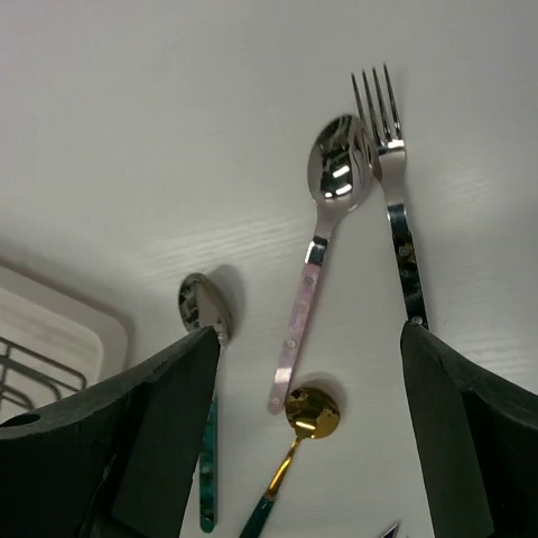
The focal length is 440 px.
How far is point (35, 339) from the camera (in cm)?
32.2
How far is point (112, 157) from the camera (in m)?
0.311
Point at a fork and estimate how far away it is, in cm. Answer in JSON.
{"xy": [386, 133], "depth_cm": 26.1}
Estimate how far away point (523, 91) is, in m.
0.251
